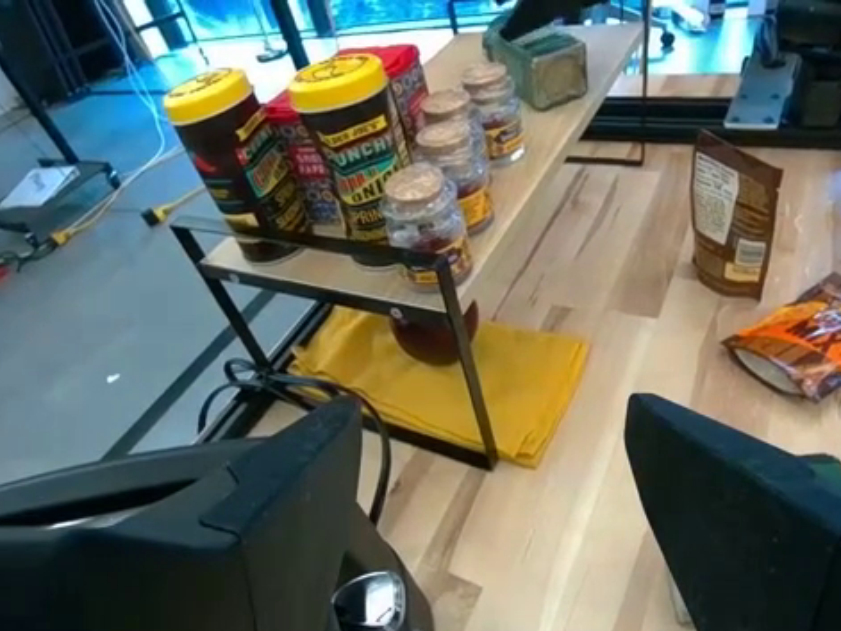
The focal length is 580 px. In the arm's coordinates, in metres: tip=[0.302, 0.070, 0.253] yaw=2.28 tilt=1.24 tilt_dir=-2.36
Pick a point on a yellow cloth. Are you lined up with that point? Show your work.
Yellow cloth: at (529, 360)
Spot straight below the gripper: below the picture
Offset right in the picture ~ 0.021 m
Offset up in the picture ~ 0.260 m
Picture right, in the arm's axes = (cos(yaw), sin(yaw)) = (cos(2.28), sin(2.28)) = (-0.651, 0.759)
Picture up, in the arm's axes = (-sin(yaw), cos(yaw)) = (-0.759, -0.651)
Move = offset right * picture right + offset up * picture up = 0.021 * (-0.651, 0.759) + 0.260 * (-0.759, -0.651) = (-0.211, -0.153) m
New position = tip + move = (0.302, 0.070) + (-0.211, -0.153) = (0.091, -0.083) m
Length of the move = sqrt((-0.211)**2 + (-0.153)**2) = 0.261 m
Lined up (within 0.02 m)? 0.261 >= 0.02, so no
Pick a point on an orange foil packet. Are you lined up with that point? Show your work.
Orange foil packet: at (824, 342)
Spot straight below the gripper: below the picture
Offset right in the picture ~ 0.220 m
Offset up in the picture ~ 0.225 m
Picture right, in the arm's axes = (cos(yaw), sin(yaw)) = (cos(2.28), sin(2.28)) = (-0.651, 0.759)
Picture up, in the arm's axes = (-sin(yaw), cos(yaw)) = (-0.759, -0.651)
Move = offset right * picture right + offset up * picture up = 0.220 * (-0.651, 0.759) + 0.225 * (-0.759, -0.651) = (-0.314, 0.021) m
New position = tip + move = (0.302, 0.070) + (-0.314, 0.021) = (-0.012, 0.091) m
Length of the move = sqrt((-0.314)**2 + 0.021**2) = 0.315 m
Lined up (within 0.02 m)? 0.315 >= 0.02, so no
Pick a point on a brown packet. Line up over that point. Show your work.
Brown packet: at (736, 181)
Spot straight below the gripper: below the picture
Offset right in the picture ~ 0.181 m
Offset up in the picture ~ 0.303 m
Picture right, in the arm's axes = (cos(yaw), sin(yaw)) = (cos(2.28), sin(2.28)) = (-0.651, 0.759)
Picture up, in the arm's axes = (-sin(yaw), cos(yaw)) = (-0.759, -0.651)
Move = offset right * picture right + offset up * picture up = 0.181 * (-0.651, 0.759) + 0.303 * (-0.759, -0.651) = (-0.348, -0.060) m
New position = tip + move = (0.302, 0.070) + (-0.348, -0.060) = (-0.046, 0.010) m
Length of the move = sqrt((-0.348)**2 + (-0.060)**2) = 0.353 m
Lined up before the move (within 0.02 m)? 0.353 >= 0.02, so no
